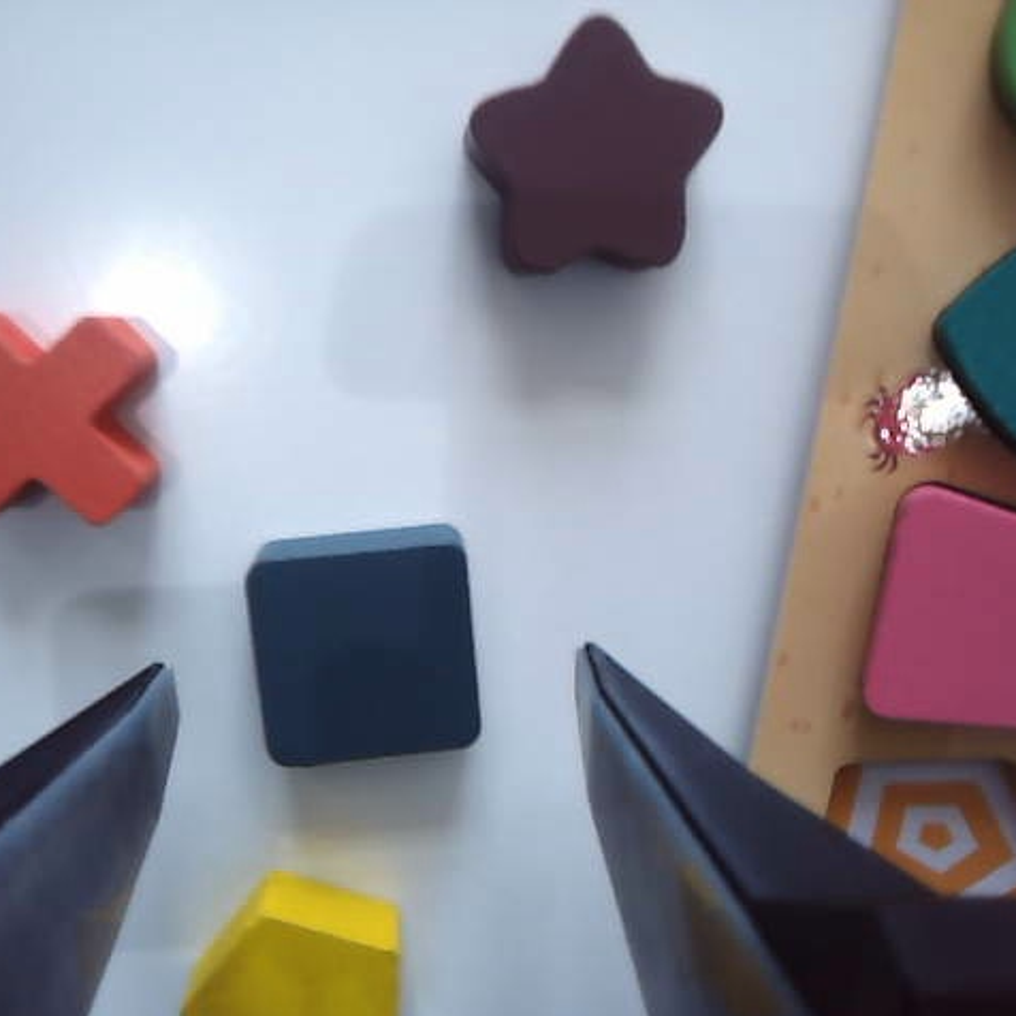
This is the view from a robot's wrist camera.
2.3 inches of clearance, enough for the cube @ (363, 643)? yes
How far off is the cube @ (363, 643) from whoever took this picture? Close to 13.4 centimetres.
